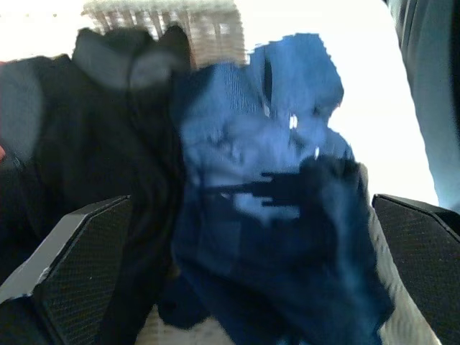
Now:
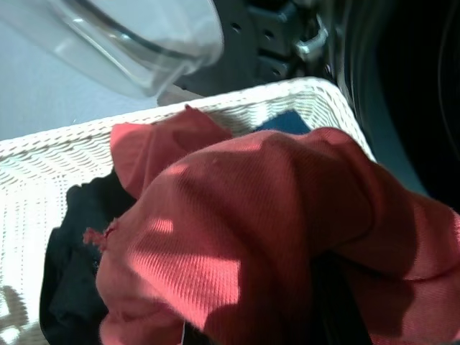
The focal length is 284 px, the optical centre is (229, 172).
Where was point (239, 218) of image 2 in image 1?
moved
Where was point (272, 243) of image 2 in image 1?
moved
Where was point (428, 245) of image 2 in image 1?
moved
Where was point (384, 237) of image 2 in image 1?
moved
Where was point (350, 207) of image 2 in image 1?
moved
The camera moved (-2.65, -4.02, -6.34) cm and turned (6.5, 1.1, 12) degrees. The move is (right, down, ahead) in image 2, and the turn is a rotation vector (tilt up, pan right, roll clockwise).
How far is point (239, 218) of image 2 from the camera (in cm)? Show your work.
In image 1: it moved, so can't triangulate
Depth by eye ≈ 7.0 cm
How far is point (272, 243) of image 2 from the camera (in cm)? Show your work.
In image 1: it moved, so can't triangulate
Depth by eye ≈ 7.0 cm
